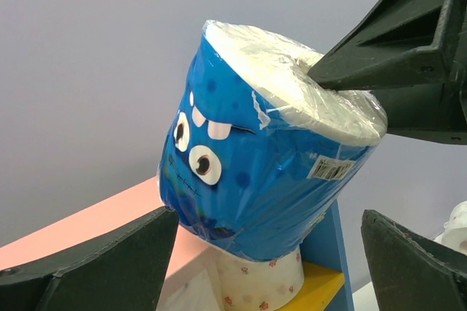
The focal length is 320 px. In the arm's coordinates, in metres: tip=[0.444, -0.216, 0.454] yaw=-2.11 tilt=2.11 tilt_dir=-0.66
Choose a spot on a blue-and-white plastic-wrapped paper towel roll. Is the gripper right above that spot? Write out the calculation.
Blue-and-white plastic-wrapped paper towel roll: pixel (272, 139)
Where the gripper would land: (267, 214)
Offset right in the image ≈ 0.010 m
Offset up in the image ≈ 0.000 m
Image right, in the arm's axes = (cos(yaw), sin(yaw)) = (cos(-2.11), sin(-2.11)) = (-0.513, -0.858)
Image up, in the arm's axes = (-sin(yaw), cos(yaw)) = (0.858, -0.513)
Move = offset right * image right + offset up * image up = 0.010 * (-0.513, -0.858) + 0.000 * (0.858, -0.513) = (-0.005, -0.009) m
New position = tip + move = (0.444, -0.216) + (-0.005, -0.009) = (0.439, -0.225) m
Length of the move = sqrt((-0.005)^2 + (-0.009)^2) = 0.010 m
Lined up (within 0.02 m)? 0.010 < 0.02, so yes
